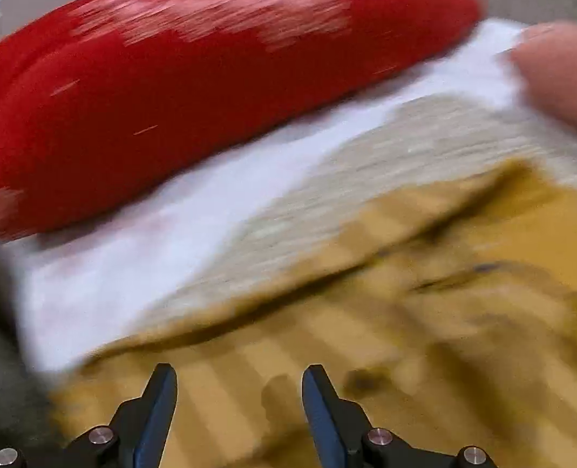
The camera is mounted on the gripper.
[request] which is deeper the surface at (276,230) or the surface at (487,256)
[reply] the surface at (276,230)
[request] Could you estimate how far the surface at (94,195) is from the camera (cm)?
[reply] roughly 31.4 centimeters
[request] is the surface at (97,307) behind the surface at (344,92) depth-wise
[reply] no
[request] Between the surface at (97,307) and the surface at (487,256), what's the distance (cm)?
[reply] roughly 29.1 centimeters
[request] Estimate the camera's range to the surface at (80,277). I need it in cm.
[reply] roughly 26.4 centimeters
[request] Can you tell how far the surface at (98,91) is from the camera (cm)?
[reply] roughly 25.7 centimeters
